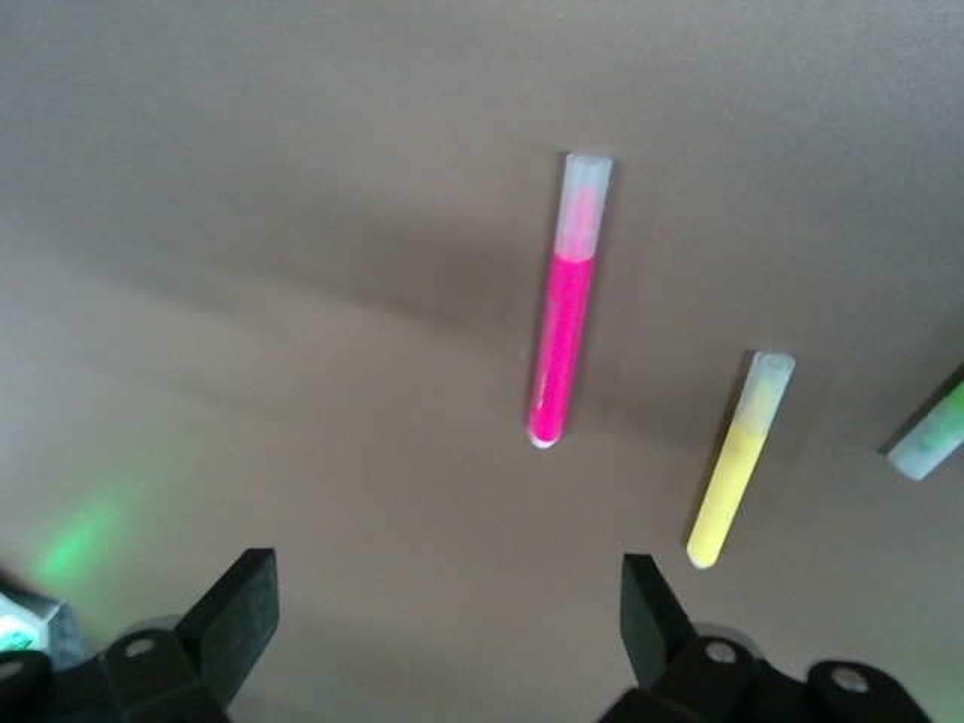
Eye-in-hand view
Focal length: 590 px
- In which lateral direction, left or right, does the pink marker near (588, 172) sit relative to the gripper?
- right
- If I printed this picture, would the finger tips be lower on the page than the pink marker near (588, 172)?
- yes
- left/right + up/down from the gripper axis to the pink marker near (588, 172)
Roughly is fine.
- right by 5 centimetres, up by 13 centimetres
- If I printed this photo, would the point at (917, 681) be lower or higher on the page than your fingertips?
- lower
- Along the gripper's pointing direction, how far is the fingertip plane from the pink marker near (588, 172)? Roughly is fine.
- approx. 5 centimetres
